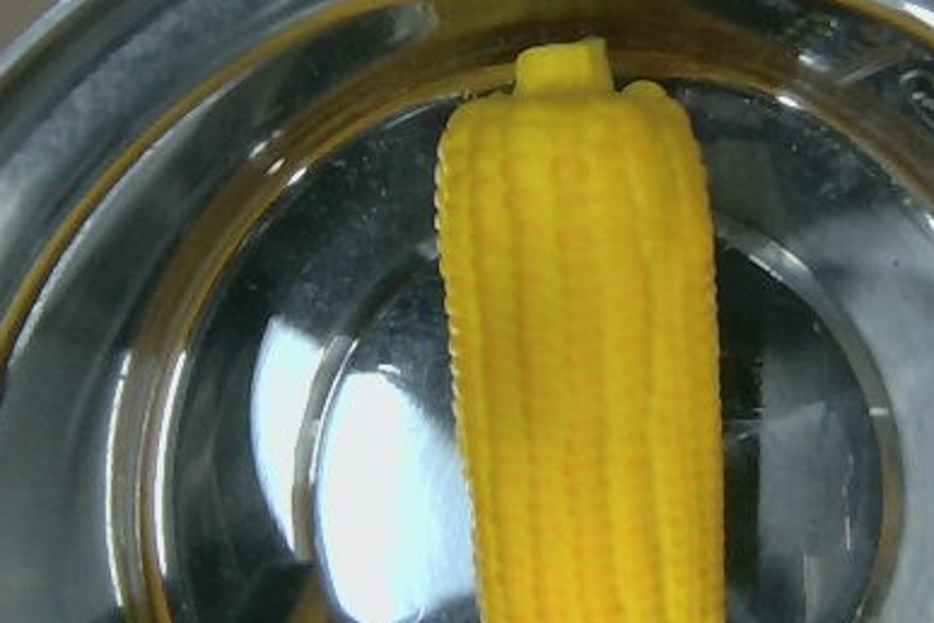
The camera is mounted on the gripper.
Please give the horizontal and the vertical move that line up the jaws with the corn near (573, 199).
Left: 1.2 cm, up: 5.1 cm

I'm teleoperating. How do I nudge the gripper in its own frame to get to the lid?
Left: 9.6 cm, up: 1.7 cm, forward: 5.0 cm

Give me the range from the camera to the corn.
18.9 cm

